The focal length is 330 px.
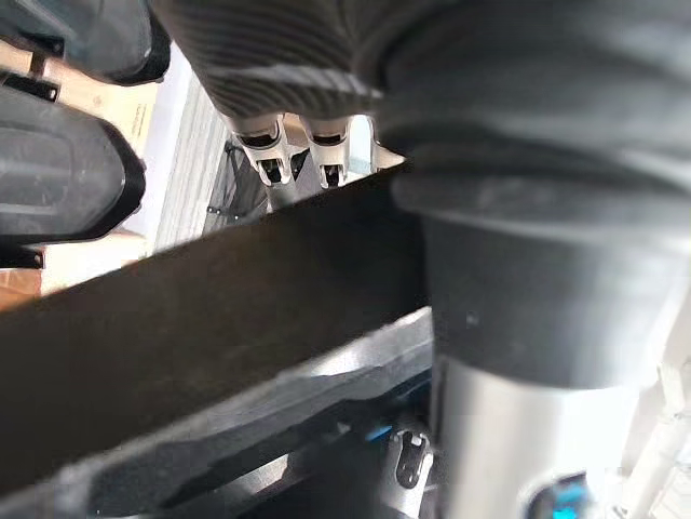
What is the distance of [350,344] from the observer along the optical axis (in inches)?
3.02

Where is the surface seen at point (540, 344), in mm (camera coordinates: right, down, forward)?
(31, 13, 56)

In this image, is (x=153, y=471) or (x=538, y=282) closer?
(x=538, y=282)

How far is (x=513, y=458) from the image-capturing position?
0.07m

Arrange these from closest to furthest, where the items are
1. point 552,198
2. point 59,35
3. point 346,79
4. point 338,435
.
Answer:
point 552,198
point 346,79
point 338,435
point 59,35

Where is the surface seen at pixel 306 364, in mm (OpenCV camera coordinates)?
(-11, 21, 74)

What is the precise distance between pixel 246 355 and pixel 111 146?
1.219 ft

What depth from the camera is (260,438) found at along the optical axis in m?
0.09

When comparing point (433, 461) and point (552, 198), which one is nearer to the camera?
point (552, 198)

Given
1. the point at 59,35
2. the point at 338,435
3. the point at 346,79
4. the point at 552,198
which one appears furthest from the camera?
the point at 59,35

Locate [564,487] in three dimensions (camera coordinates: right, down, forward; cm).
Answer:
(4.5, 4.7, 7.1)

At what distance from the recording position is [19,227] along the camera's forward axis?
258mm

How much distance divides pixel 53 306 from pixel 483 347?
0.10 m

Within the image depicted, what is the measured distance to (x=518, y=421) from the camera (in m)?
0.06

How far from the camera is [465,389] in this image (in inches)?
2.72

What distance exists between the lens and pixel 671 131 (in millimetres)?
46

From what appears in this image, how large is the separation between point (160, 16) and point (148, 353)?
7.5 cm

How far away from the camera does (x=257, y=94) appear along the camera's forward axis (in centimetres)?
8.5

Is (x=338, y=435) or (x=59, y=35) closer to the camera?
(x=338, y=435)

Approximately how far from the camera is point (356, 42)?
60 mm

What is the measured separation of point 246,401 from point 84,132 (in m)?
0.35

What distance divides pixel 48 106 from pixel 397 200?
1.100 feet

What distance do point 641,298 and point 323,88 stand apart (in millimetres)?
77
